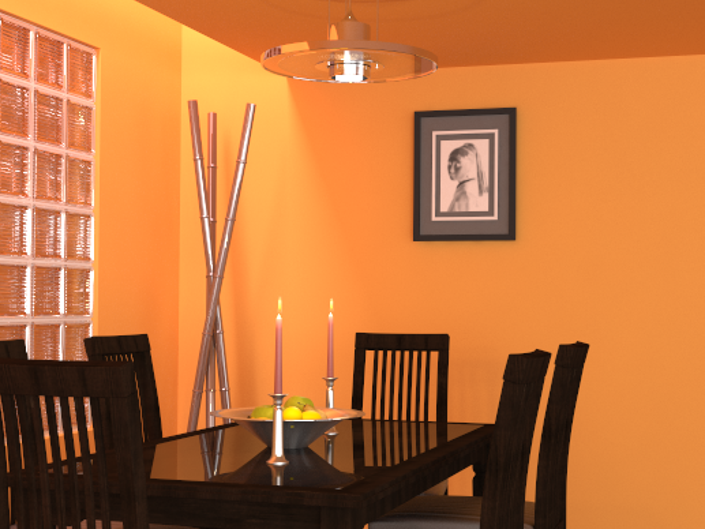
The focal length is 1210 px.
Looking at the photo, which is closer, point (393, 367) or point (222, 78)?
point (393, 367)

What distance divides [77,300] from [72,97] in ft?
2.12

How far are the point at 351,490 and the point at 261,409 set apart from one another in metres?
0.60

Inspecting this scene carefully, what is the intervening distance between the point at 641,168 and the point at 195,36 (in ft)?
5.64

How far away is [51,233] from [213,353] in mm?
744

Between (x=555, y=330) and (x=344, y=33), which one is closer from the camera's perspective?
(x=344, y=33)

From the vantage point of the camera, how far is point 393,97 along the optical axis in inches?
169

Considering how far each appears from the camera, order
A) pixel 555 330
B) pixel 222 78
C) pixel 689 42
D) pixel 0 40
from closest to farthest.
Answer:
pixel 0 40 < pixel 689 42 < pixel 555 330 < pixel 222 78

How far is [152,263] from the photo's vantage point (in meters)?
4.33

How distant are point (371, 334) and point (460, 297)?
695 millimetres

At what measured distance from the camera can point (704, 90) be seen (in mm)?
3951

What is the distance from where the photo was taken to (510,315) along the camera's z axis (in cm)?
413

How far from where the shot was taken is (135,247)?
421 centimetres

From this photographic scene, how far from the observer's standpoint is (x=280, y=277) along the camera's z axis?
14.4 feet

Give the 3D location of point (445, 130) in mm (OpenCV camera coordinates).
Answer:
(323, -467, 4208)

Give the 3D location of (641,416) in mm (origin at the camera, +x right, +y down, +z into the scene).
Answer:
(958, 504, 3980)

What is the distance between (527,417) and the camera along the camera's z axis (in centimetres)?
229

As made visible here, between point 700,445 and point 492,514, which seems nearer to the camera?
point 492,514

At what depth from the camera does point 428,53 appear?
9.44 ft

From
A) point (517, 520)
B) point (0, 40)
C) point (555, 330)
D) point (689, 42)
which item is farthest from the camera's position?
point (555, 330)

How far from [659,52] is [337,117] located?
3.76 feet

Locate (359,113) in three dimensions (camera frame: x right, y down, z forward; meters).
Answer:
(0.03, -0.54, 4.33)

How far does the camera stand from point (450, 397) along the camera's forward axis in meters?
4.19
